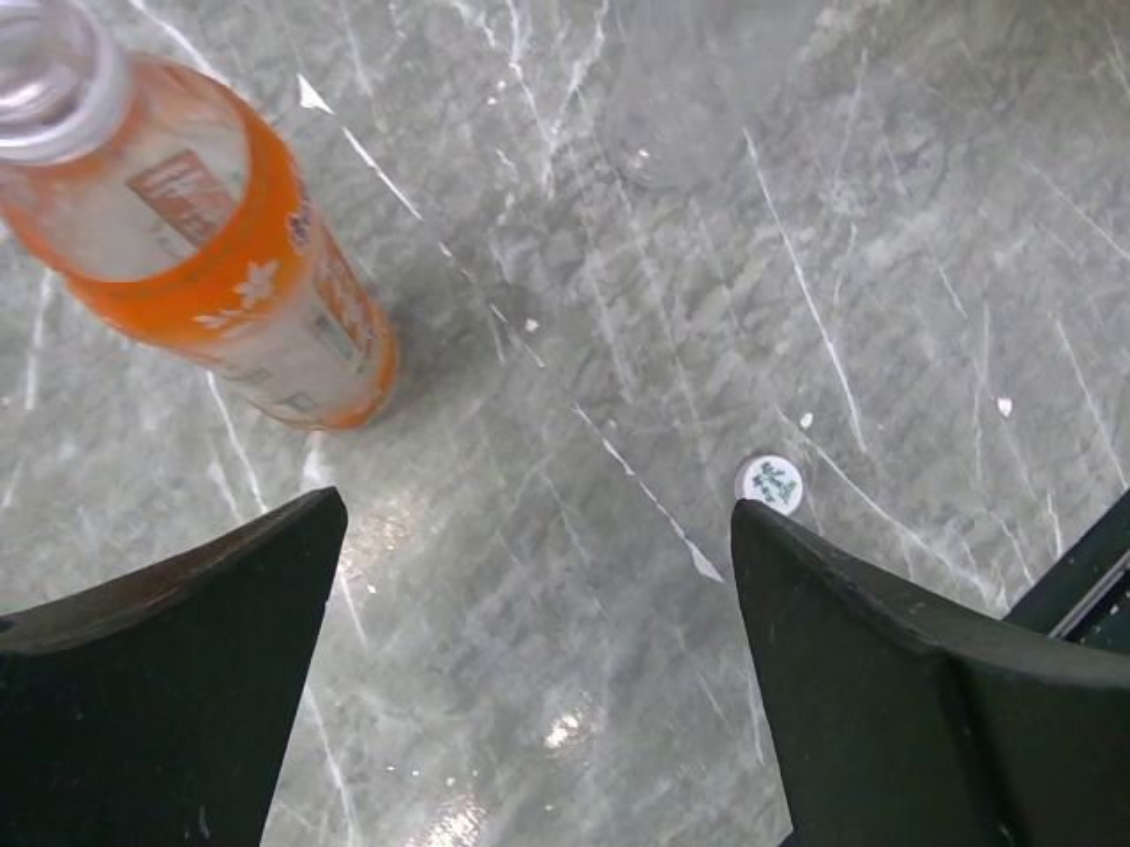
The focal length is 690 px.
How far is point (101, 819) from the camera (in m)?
0.077
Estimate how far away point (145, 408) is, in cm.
31.3
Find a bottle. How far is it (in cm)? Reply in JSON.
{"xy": [147, 184], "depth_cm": 13.3}
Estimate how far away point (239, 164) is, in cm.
14.8
